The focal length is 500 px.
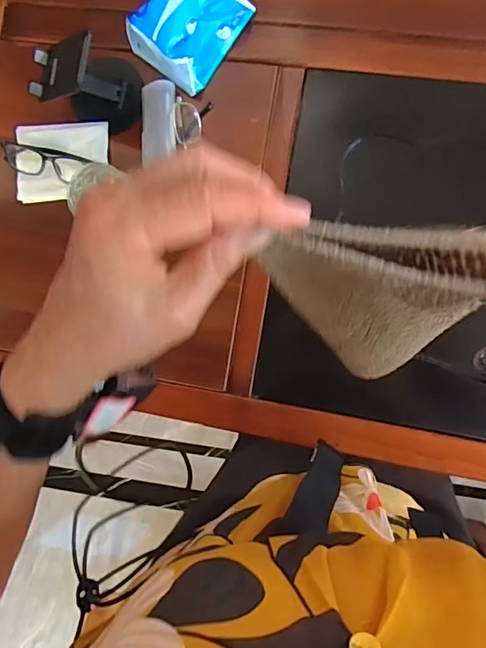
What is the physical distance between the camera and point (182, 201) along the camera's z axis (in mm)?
206

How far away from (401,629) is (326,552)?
48 mm

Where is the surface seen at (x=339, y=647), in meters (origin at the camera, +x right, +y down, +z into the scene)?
(0.040, 0.132, 0.203)

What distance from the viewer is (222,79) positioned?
1.972ft

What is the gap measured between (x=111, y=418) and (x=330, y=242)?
0.174 metres

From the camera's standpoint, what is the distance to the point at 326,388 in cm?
92.5

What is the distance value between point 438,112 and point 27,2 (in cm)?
63.4

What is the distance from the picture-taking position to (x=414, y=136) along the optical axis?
0.857 metres

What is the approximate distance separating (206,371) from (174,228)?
431 millimetres

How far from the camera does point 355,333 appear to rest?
1.326ft

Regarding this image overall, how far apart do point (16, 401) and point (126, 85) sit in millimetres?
482

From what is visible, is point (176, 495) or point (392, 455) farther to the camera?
point (176, 495)

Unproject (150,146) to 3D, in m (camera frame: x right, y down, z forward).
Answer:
(-0.112, -0.215, 0.603)

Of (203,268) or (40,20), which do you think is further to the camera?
(40,20)

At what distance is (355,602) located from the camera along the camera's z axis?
22.8cm

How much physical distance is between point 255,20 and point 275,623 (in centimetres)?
61.9

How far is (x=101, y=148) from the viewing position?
627 millimetres

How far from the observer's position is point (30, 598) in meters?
1.435

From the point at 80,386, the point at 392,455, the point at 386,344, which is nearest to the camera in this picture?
the point at 80,386

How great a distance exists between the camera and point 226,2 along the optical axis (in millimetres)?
564

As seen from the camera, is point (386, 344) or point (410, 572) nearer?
point (410, 572)

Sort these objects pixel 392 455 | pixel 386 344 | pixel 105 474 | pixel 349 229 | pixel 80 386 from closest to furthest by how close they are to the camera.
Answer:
pixel 349 229 < pixel 80 386 < pixel 386 344 < pixel 392 455 < pixel 105 474

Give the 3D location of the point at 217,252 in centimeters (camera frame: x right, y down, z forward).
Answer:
(-1.2, -3.4, 24.0)
